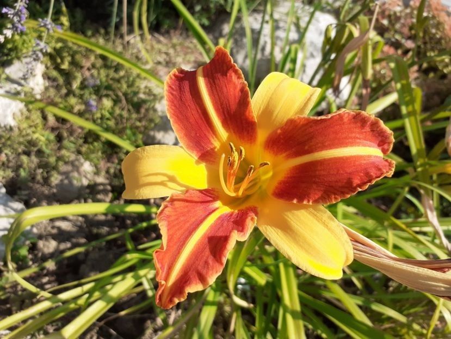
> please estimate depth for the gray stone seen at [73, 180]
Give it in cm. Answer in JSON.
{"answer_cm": 41.5}
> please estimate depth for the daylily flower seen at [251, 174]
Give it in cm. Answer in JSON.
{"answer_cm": 22.9}
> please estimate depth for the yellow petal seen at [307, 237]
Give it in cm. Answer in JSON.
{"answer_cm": 21.6}
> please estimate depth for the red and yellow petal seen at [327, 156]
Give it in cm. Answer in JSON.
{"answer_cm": 22.0}
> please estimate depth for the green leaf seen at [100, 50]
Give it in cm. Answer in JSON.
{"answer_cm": 32.9}
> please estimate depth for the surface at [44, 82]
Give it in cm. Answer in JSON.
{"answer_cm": 45.7}
